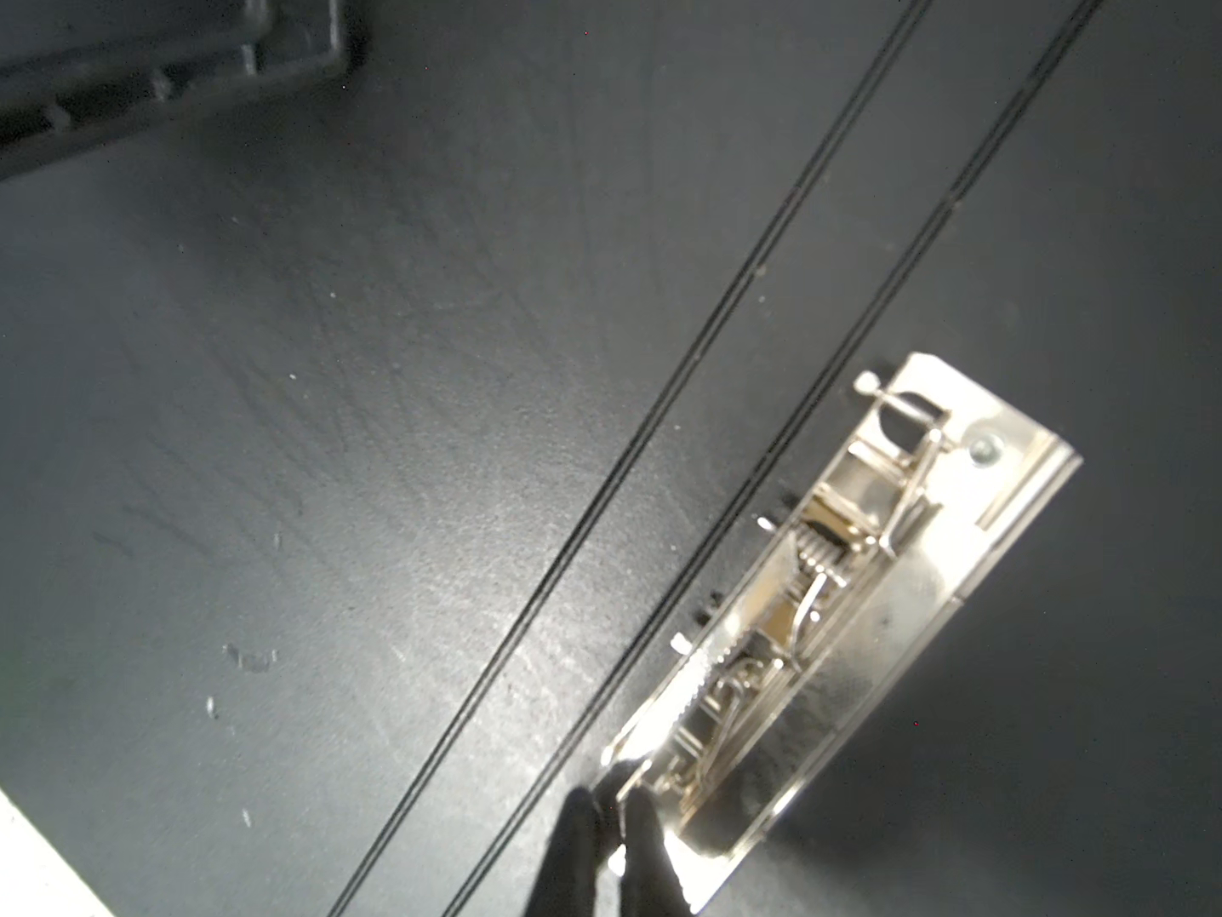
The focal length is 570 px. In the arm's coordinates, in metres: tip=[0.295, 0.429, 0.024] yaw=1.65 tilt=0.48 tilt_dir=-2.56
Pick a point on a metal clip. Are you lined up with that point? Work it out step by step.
Metal clip: at (841, 634)
Going straight down, the gripper lands at: (622, 779)
Error right in the image ≈ 0.037 m
Error up in the image ≈ 0.028 m
Image right, in the arm's axes = (cos(yaw), sin(yaw)) = (cos(1.65), sin(1.65)) = (-0.079, 0.997)
Image up, in the arm's axes = (-sin(yaw), cos(yaw)) = (-0.997, -0.079)
Move = error right × image right + error up × image up = 0.037 × (-0.079, 0.997) + 0.028 × (-0.997, -0.079) = (-0.031, 0.035) m
Target = tip + move = (0.295, 0.429) + (-0.031, 0.035) = (0.264, 0.464) m
Length of the move = √((-0.031)² + 0.035²) = 0.047 m
Lined up (within 0.02 m)? 0.047 ≥ 0.02, so no
